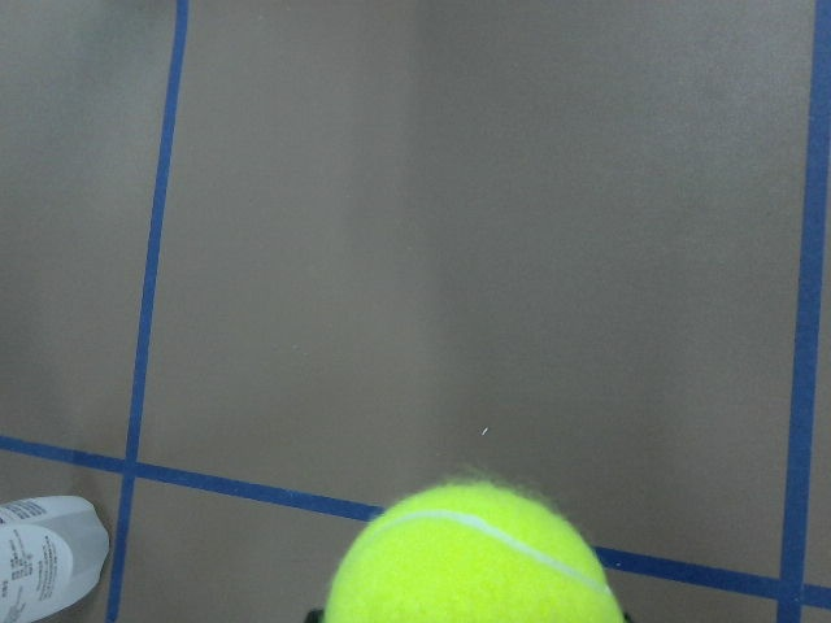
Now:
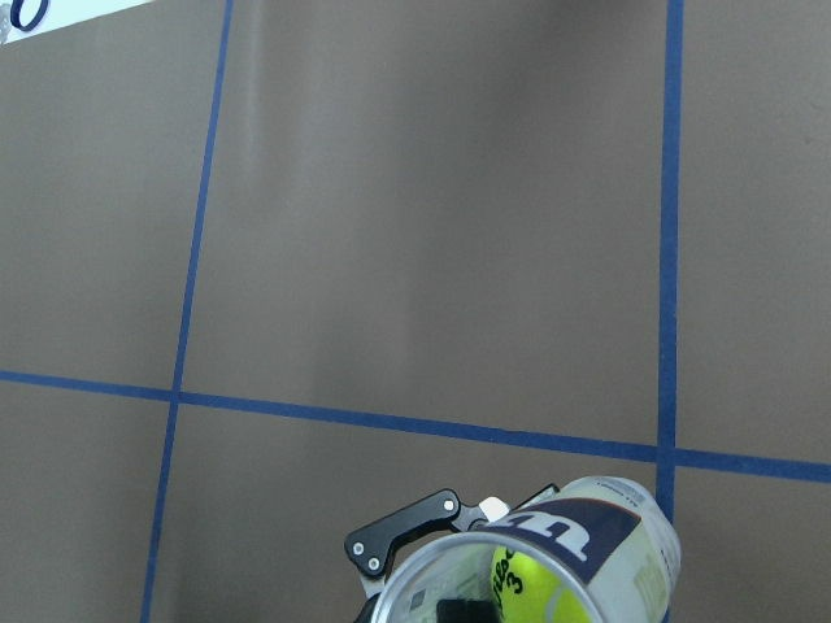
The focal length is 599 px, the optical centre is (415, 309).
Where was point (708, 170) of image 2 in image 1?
[184, 216]
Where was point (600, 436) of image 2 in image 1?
[88, 450]
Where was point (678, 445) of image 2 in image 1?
[138, 460]
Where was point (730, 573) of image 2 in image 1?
[161, 568]
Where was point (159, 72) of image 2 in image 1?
out of view
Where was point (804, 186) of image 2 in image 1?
[245, 238]
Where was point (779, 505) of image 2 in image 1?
[198, 513]
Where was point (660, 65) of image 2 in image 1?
[162, 113]
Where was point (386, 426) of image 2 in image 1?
out of view
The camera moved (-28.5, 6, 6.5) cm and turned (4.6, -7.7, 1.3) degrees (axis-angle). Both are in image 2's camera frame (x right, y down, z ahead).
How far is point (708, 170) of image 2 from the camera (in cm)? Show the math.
In image 1: (184, 216)
Lens distortion: small
Corrected for the turn = (184, 216) rotated by (-4.6, 7.7, -1.3) degrees = (273, 272)
Shift in x = 273 − 708 = -435 px
Pixels from centre = 273 − 415 = -142 px
Depth = (focal length × move right − pixels from centre × move ahead) / shift = (599 × (-28.5) − (-142) × 6.5) / (-435) = (-17071.5 − (-923)) / (-435) = -16148.5 / (-435) = 37.1 cm
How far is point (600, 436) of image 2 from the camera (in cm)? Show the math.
In image 1: (88, 450)
Lens distortion: small
Corrected for the turn = (88, 450) rotated by (-4.6, 7.7, -1.3) degrees = (184, 498)
Shift in x = 184 − 600 = -416 px
Pixels from centre = 184 − 415 = -231 px
Depth = (focal length × move right − pixels from centre × move ahead) / shift = (599 × (-28.5) − (-231) × 6.5) / (-416) = (-17071.5 − (-1501.5)) / (-416) = -15570 / (-416) = 37.4 cm
